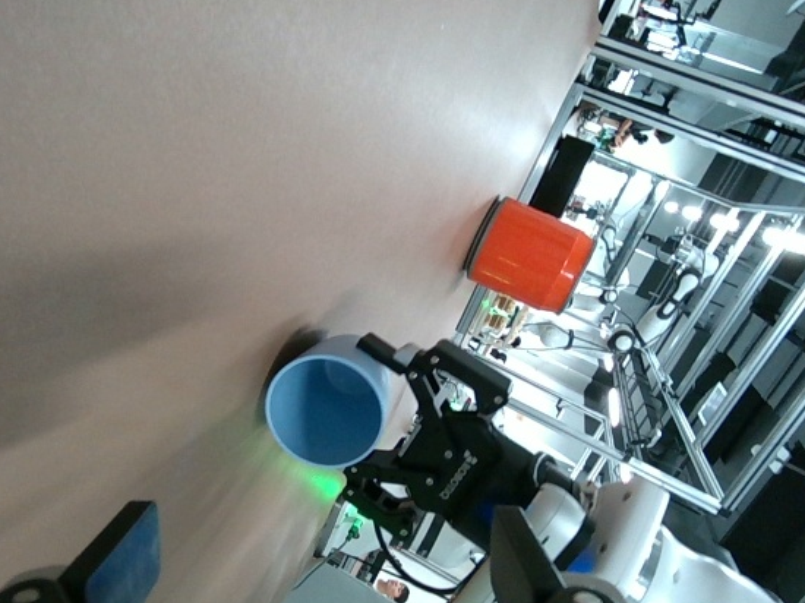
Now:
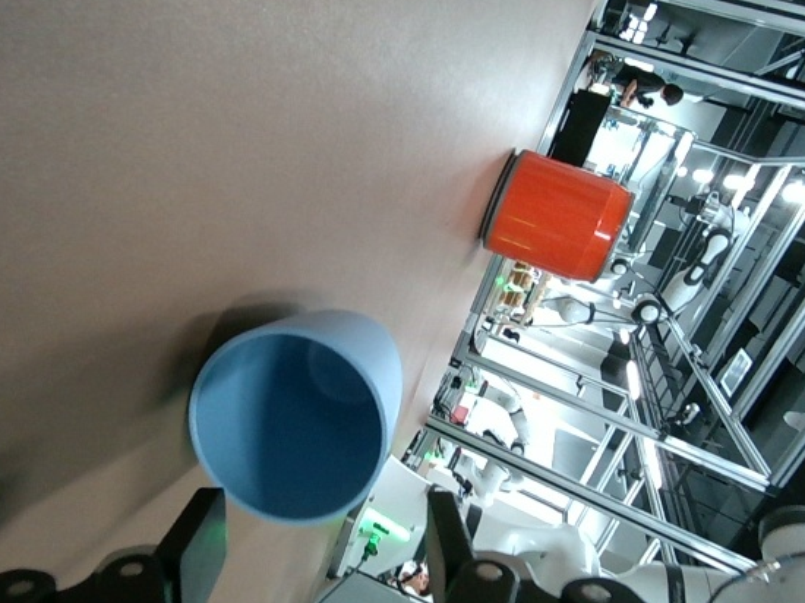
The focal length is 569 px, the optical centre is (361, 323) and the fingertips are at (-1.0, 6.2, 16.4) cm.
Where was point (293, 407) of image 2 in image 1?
[319, 395]
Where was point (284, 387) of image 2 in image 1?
[311, 386]
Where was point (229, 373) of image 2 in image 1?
[284, 384]
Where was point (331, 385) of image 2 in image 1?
[343, 383]
